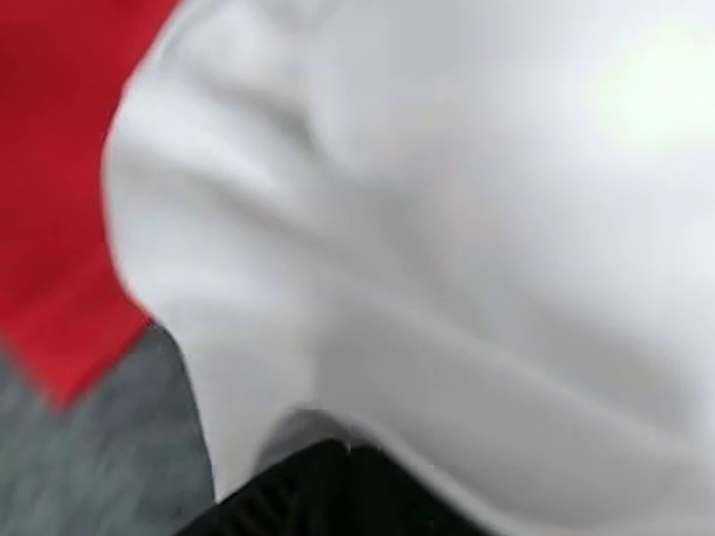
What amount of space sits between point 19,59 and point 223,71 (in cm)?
4.1

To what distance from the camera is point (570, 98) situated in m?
0.144

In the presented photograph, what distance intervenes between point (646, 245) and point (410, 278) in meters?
0.043

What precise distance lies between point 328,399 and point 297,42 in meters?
0.068

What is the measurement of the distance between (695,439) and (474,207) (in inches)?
2.24

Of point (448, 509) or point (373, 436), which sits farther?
point (373, 436)

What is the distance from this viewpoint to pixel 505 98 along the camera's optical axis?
14.6cm

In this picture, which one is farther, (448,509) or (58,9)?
(58,9)

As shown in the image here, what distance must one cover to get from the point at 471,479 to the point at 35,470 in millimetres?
78

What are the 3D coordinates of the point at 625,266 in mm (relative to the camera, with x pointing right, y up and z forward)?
(48, 0, 138)

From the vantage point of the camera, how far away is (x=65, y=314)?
148 millimetres

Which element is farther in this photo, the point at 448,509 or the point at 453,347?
the point at 453,347

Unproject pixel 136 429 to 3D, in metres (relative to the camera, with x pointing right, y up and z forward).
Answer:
(-0.040, -0.029, 0.146)

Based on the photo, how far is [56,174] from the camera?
0.506 feet

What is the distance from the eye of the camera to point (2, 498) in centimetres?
14.4

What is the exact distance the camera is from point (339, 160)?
0.150 metres

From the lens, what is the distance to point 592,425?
0.137m

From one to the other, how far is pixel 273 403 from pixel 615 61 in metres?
0.088

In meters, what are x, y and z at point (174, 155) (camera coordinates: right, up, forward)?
(-0.034, 0.021, 0.151)

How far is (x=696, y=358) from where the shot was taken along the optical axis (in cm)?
13.4

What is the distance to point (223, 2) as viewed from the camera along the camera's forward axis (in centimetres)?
15.7
